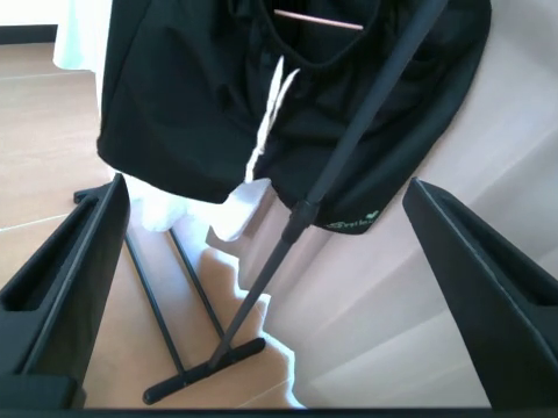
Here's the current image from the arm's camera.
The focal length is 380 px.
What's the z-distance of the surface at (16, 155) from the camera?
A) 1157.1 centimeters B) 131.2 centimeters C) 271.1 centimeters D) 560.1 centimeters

B

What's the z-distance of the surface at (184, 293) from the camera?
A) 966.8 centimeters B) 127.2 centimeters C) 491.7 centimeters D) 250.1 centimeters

B

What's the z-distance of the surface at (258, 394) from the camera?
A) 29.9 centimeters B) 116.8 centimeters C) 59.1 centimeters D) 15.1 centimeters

B

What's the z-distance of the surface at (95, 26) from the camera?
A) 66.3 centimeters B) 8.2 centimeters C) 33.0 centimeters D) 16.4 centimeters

A

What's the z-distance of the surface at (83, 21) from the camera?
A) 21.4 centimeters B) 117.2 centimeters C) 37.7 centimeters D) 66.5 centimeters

D

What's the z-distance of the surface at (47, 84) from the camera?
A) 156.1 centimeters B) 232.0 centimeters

A

